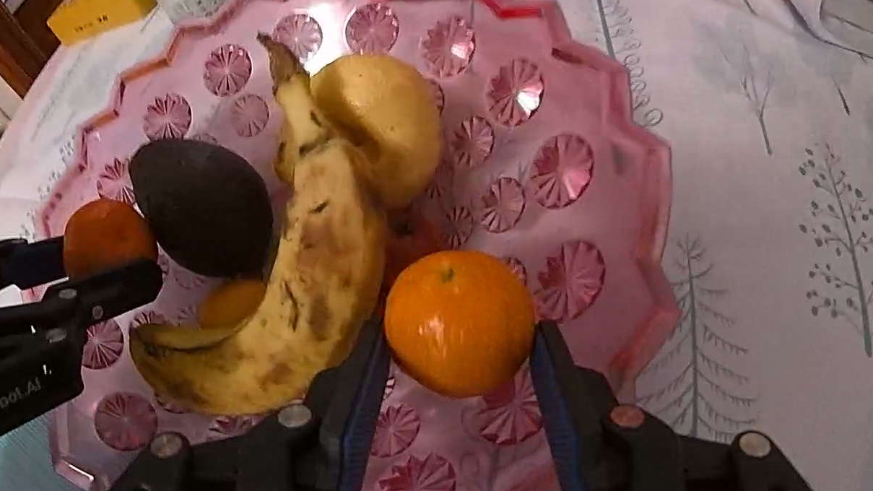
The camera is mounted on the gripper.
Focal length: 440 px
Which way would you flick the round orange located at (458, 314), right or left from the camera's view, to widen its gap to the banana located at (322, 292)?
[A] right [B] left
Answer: A
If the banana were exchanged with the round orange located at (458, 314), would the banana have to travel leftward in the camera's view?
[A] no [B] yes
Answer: A
